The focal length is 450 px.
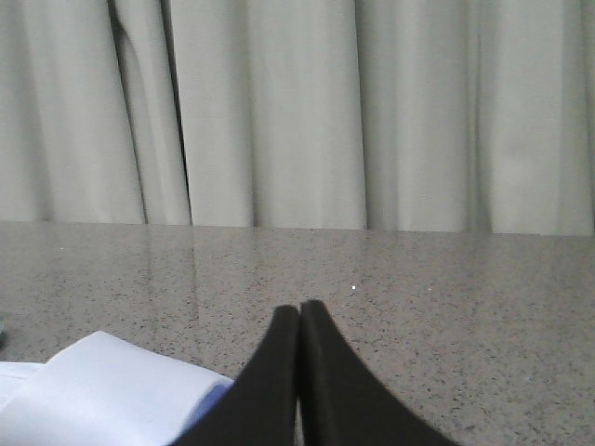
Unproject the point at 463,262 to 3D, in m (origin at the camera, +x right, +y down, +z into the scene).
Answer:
(0.180, 0.055, 0.507)

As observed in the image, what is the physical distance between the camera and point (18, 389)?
208 mm

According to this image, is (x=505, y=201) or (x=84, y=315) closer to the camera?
(x=84, y=315)

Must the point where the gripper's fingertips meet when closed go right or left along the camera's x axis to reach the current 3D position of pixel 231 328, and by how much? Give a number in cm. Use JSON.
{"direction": "left", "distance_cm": 5.8}

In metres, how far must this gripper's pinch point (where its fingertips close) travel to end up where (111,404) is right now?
0.14

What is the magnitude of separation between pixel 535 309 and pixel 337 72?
36.8 cm

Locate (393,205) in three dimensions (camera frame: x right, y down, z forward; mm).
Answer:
(131, -10, 642)

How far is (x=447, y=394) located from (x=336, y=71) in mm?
432

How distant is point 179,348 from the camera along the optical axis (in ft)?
1.14

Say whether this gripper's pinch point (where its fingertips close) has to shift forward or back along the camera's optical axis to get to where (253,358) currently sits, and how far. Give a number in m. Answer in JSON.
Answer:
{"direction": "back", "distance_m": 0.030}

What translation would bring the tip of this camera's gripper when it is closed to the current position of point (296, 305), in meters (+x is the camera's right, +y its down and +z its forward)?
(-0.005, 0.052, 0.296)

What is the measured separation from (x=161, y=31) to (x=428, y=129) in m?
0.39

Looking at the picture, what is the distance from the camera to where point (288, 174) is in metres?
0.67

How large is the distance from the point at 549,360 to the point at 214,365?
0.23 metres

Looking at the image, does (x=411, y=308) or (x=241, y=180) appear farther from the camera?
(x=241, y=180)

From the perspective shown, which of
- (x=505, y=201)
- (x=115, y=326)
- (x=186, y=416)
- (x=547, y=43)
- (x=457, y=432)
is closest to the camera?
(x=186, y=416)

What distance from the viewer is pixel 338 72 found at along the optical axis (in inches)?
23.44

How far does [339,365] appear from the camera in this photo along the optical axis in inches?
3.27

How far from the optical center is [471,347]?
1.115 feet

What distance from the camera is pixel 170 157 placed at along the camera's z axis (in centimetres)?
66.7

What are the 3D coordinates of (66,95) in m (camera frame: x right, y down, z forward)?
(-0.354, -0.178, 0.692)

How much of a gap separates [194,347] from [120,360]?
111 mm

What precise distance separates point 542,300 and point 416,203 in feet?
0.79

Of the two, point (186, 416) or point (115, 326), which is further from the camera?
point (115, 326)

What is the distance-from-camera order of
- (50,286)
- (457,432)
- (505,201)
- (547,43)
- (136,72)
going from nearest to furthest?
(457,432), (50,286), (547,43), (505,201), (136,72)

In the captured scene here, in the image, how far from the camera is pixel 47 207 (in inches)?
29.51

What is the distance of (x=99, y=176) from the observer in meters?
0.70
